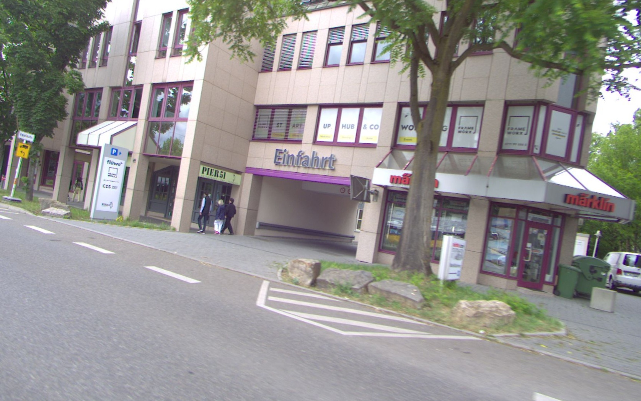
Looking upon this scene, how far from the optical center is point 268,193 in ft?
64.7

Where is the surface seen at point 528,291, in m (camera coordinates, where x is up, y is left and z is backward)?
(-2.81, -6.62, -12.09)

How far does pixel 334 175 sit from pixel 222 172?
5.36 meters

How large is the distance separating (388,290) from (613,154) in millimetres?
26344

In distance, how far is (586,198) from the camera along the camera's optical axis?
11.0 m

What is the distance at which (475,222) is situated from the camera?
1273 cm

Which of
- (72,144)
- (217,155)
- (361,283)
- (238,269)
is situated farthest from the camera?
(72,144)

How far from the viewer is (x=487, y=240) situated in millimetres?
13100

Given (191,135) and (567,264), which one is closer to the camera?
(567,264)

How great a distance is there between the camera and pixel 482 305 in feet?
21.8

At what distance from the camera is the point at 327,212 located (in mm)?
24841

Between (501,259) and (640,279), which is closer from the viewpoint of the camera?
(501,259)

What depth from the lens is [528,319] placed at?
22.5 feet

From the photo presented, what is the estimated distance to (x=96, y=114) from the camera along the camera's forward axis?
76.0ft

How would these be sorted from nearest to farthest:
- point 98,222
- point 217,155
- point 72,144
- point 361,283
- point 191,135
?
1. point 361,283
2. point 98,222
3. point 191,135
4. point 217,155
5. point 72,144

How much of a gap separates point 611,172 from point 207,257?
26.3 metres

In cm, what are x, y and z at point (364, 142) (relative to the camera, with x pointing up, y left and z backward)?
(227, -181, -1559)

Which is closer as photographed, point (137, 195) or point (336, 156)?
point (336, 156)

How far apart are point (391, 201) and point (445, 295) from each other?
747cm

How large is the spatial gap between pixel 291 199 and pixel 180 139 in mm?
7081

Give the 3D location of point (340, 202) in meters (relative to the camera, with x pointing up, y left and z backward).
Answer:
(-0.13, -1.38, -26.14)

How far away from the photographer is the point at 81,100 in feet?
73.2

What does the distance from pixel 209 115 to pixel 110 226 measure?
600 cm
